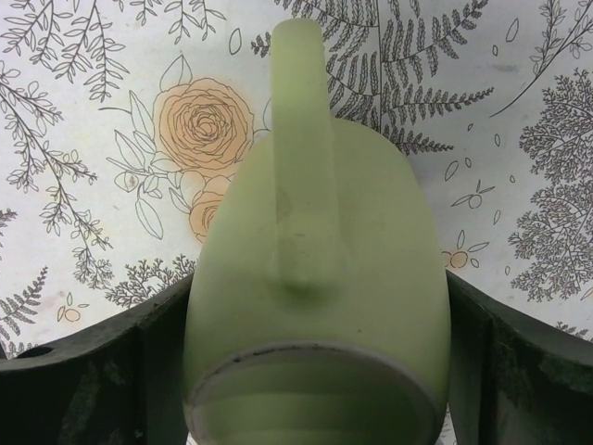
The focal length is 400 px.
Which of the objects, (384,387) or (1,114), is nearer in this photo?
(384,387)

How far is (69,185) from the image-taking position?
0.175m

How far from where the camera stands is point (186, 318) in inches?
3.96

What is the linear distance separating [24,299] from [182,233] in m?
0.085

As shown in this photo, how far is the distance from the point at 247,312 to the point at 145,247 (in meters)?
0.118

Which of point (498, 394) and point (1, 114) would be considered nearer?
point (498, 394)

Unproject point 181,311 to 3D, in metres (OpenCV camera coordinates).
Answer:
(-0.031, 0.024, 0.109)

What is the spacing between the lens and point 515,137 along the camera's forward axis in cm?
17.2

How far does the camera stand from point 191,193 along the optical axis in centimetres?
17.8

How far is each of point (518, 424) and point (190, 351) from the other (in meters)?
0.070

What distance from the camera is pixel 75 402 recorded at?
6.4cm

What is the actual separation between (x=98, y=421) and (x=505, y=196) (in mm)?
180

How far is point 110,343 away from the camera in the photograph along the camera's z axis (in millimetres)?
79

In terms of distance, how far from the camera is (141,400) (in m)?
0.086

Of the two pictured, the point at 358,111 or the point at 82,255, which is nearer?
the point at 358,111

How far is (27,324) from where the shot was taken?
20.5cm

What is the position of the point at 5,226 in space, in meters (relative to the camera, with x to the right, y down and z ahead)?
(-0.127, 0.002, 0.182)
